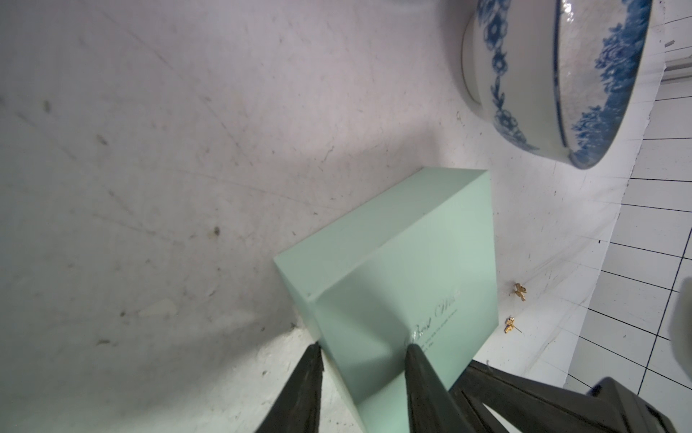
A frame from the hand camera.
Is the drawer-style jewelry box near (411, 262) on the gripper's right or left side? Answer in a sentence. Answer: It's right for the drawer-style jewelry box.
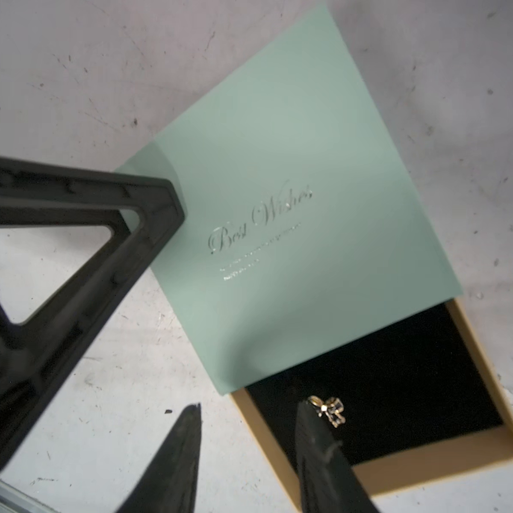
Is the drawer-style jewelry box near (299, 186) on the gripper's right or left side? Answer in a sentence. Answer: It's right for the drawer-style jewelry box near (299, 186).
